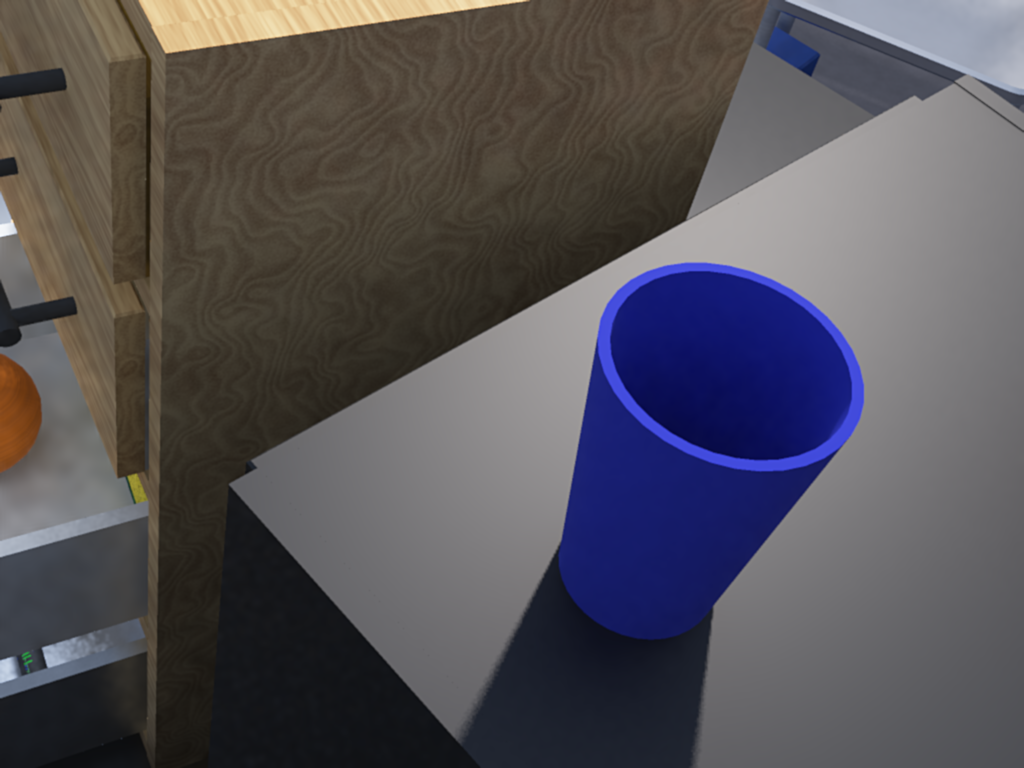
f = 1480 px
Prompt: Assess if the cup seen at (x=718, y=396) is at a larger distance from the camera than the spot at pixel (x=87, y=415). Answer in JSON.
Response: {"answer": false}

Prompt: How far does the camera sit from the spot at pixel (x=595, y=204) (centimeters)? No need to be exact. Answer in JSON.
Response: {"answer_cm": 61}

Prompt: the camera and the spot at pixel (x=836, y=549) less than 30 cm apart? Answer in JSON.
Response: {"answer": false}

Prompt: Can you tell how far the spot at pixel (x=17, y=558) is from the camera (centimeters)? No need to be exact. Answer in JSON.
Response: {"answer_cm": 64}

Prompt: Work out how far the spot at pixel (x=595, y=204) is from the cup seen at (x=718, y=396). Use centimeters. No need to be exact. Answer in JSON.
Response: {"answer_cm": 22}

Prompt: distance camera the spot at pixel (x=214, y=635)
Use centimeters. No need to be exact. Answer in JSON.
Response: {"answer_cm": 73}

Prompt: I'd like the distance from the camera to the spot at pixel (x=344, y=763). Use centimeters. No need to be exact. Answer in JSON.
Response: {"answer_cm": 44}

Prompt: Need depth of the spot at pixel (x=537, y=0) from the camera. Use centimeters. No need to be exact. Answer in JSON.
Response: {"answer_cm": 51}

